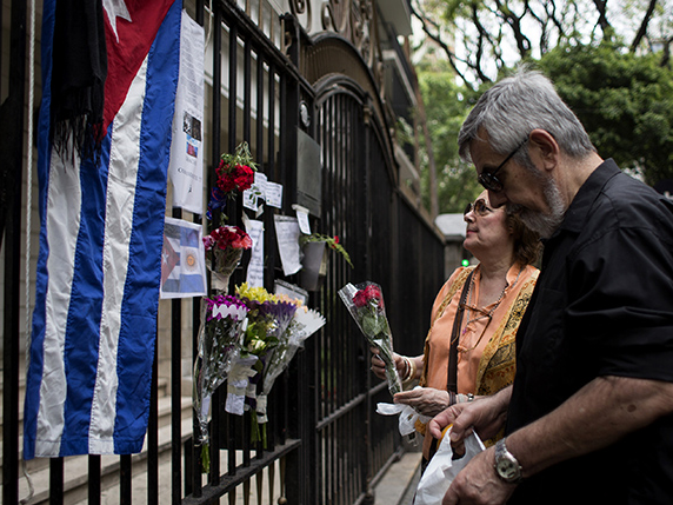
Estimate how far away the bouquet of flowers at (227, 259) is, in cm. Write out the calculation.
Edges: (225, 225), (225, 292)
Actual size ≈ 27.5 cm
Size in pixels = 292 - 225 = 67 px
Focal length ≈ 590 px
Distance = focal length · actual size / size in pixels = 590 · 27.5 / 67 = 242.2 cm
